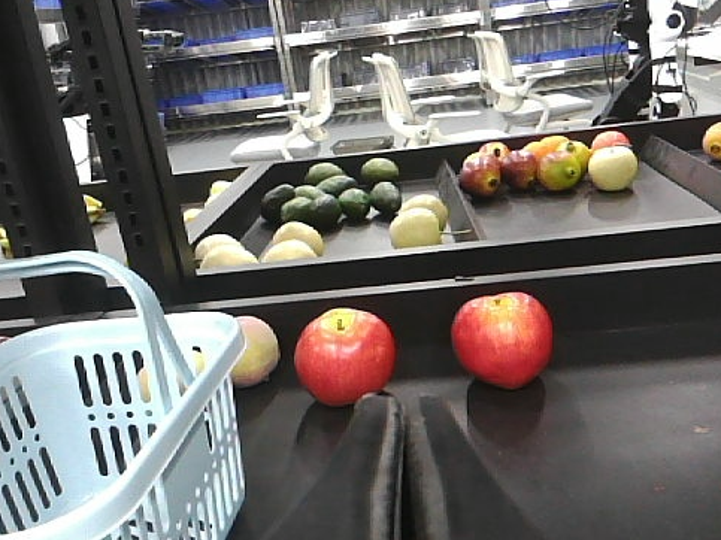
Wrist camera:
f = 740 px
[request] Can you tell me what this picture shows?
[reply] A robot gripper points toward two red apples on a dark shelf beside a light blue basket, with more fruit on a tier behind and white chairs in the background.
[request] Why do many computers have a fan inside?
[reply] The fan moves air over hot parts to keep them from overheating.
[request] The surface at <650, 387> vs the surface at <696, 200>, which is nearer the lens? Format: JSON
[reply] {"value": "surface at <650, 387>"}
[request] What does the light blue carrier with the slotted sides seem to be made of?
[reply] Plastic, by the look of it
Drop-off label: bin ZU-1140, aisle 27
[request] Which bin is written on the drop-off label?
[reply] Bin ZU-1140
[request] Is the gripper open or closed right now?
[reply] The gripper looks closed, with its two dark fingers close together.
[request] Is the gap between the camera and the basket at <61, 454> smaller than 30 centimetres? Format: JSON
[reply] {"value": false}
